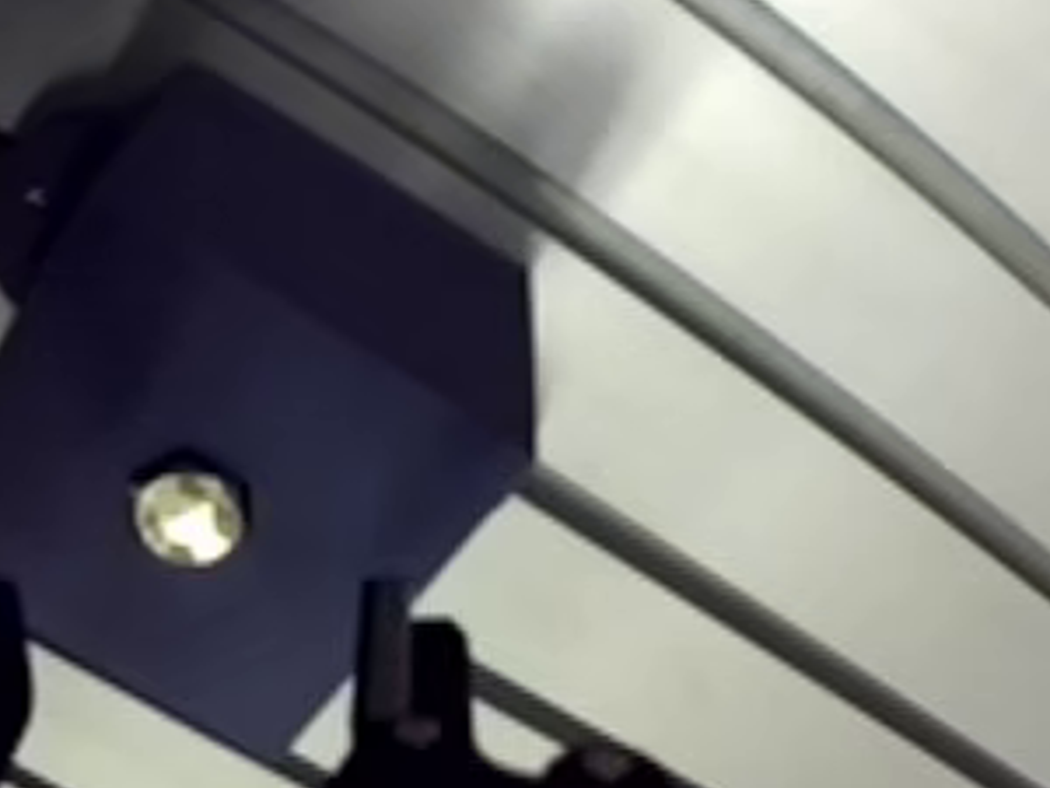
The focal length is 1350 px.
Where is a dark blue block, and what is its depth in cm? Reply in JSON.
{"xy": [274, 330], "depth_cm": 18.6}
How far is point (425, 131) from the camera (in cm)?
24.4
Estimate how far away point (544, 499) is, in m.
0.286
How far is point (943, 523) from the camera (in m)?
0.277
